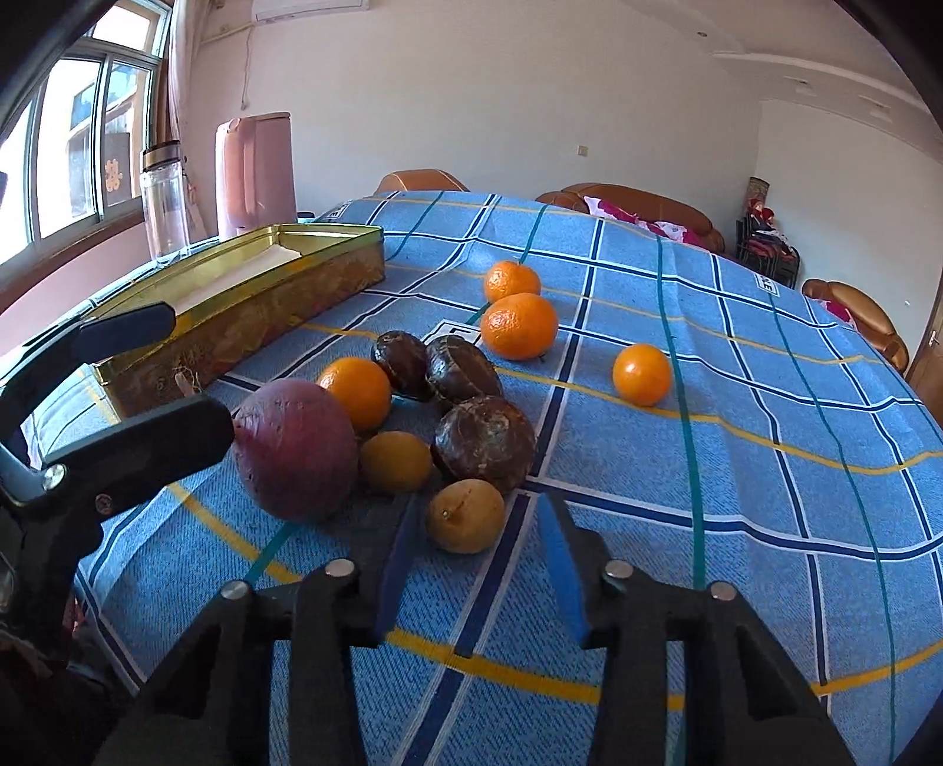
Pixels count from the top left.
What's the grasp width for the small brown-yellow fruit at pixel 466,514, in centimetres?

2.6 centimetres.

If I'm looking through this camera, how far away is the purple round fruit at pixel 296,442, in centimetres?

10.1 centimetres.

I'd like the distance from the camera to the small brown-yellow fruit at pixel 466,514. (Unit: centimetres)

11.3 centimetres.

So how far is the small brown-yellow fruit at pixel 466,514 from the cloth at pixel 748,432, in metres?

0.187 metres.

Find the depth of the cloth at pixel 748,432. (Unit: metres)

0.179 metres.

